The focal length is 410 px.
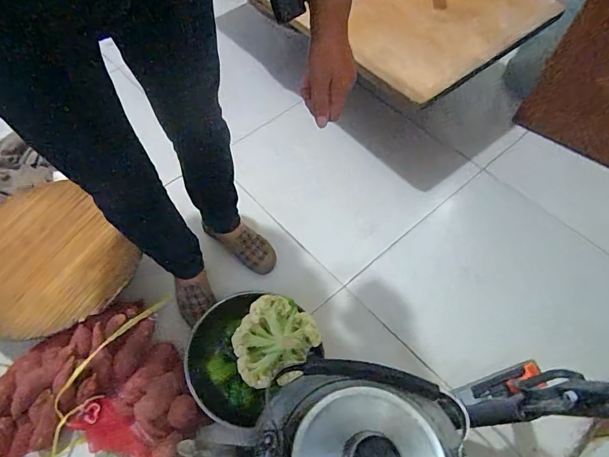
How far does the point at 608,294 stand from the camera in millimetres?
1150

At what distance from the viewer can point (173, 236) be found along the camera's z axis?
0.844 m

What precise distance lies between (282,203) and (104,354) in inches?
29.79

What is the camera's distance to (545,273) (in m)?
1.317

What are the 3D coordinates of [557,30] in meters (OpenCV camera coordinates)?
(0.701, -0.550, 1.257)

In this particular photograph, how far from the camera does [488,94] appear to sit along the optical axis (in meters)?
1.503

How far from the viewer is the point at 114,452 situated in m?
0.782

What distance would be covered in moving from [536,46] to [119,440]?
1580 mm

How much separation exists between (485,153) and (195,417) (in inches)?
48.52

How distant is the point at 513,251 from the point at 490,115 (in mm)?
468

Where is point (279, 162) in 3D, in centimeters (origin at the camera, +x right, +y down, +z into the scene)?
(-9.5, -22.3, 143.8)

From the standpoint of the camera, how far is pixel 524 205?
1441 millimetres

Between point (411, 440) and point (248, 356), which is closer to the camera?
point (411, 440)

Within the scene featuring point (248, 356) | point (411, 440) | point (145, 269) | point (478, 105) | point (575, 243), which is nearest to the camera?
point (411, 440)

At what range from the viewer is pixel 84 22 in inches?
23.04

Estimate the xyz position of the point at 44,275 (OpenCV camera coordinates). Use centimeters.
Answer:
(-61.3, 11.2, 90.6)

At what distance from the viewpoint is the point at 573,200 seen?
4.511 feet

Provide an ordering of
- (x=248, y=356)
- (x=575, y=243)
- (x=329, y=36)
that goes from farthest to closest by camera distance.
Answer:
(x=575, y=243)
(x=248, y=356)
(x=329, y=36)

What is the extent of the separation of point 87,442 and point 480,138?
1479mm

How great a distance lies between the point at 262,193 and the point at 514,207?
0.855 metres

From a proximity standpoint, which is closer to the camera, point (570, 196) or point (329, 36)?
point (329, 36)

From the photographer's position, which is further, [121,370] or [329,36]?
[121,370]

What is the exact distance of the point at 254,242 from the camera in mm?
1089
